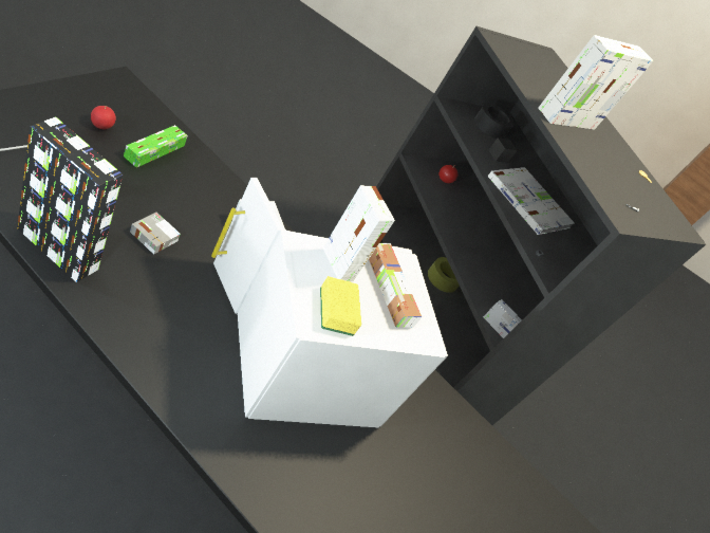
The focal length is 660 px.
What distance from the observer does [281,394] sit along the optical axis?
1.317 metres

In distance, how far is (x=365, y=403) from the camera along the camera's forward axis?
1.403 metres

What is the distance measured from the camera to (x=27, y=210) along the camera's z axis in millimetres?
1367

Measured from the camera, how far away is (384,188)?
2.324m

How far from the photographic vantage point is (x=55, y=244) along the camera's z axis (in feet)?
4.503

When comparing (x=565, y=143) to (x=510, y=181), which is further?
(x=510, y=181)

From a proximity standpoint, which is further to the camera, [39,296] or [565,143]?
[39,296]

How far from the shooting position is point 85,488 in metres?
1.773

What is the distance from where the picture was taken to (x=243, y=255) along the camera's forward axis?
1473 millimetres

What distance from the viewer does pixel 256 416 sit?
1.366 meters

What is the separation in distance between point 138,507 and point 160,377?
0.669 meters

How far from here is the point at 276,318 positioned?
129.0cm

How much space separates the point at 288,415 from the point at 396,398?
230 mm

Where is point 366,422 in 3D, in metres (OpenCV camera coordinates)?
(0.024, 0.346, 1.471)

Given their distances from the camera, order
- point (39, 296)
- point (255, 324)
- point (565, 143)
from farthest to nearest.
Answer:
point (39, 296) → point (565, 143) → point (255, 324)

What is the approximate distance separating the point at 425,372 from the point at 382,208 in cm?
35.3

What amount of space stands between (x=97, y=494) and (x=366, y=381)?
93.7 cm

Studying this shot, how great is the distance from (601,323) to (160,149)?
4.131ft

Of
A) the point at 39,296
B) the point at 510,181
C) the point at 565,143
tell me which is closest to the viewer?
the point at 565,143

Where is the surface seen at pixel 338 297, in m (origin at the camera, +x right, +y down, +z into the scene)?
(-0.031, 0.058, 1.237)

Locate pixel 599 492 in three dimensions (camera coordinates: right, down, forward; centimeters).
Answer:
(94.3, 87.2, 261.1)

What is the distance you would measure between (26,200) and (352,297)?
2.344 feet

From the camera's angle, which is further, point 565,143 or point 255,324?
point 565,143
